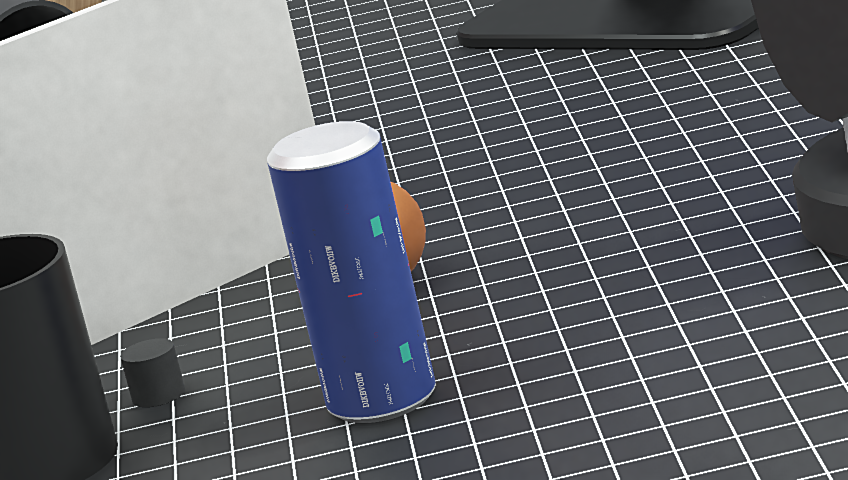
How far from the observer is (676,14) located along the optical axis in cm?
179.0

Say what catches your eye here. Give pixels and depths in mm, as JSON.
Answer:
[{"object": "can", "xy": [352, 271], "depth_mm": 1279}]

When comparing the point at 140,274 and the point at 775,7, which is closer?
the point at 775,7

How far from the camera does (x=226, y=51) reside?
150.4 centimetres

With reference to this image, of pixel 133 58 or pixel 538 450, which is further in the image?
pixel 133 58

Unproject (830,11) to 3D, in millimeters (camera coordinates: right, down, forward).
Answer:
(192, -108, 1321)

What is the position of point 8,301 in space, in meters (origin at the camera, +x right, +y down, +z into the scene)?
(-0.190, 0.028, 1.279)

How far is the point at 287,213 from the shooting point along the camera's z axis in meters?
1.280

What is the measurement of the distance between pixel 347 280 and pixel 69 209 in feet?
0.779

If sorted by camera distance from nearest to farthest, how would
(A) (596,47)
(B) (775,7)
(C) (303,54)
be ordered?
(B) (775,7), (A) (596,47), (C) (303,54)

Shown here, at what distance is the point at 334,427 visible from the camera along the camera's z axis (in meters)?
1.314

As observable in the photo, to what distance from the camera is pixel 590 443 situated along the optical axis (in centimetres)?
123.9

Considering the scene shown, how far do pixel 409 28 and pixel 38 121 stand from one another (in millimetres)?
527

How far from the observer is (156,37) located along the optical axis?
1.477 meters

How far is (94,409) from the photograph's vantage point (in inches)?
52.02

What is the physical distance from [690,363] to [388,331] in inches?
5.53

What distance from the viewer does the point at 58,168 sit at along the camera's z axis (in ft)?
4.769

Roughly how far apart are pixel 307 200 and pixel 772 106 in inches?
17.00
